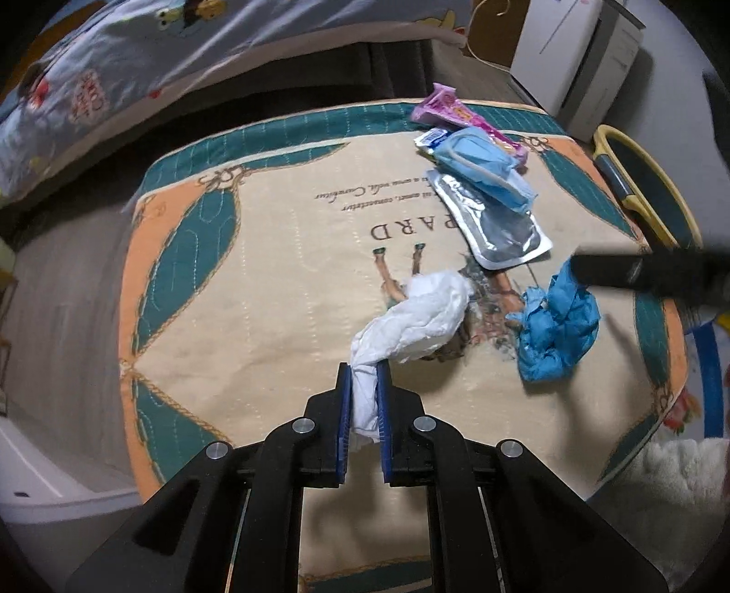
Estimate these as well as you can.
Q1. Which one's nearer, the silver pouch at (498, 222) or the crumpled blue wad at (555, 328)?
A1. The crumpled blue wad

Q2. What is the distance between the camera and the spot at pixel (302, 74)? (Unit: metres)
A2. 0.392 m

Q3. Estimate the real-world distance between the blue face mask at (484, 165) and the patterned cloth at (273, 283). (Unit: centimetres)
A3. 16.0 cm

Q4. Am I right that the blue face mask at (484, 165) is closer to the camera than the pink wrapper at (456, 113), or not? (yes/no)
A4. Yes

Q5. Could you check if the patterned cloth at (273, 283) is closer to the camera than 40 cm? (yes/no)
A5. Yes

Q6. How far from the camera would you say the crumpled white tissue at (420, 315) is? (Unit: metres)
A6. 0.130 m

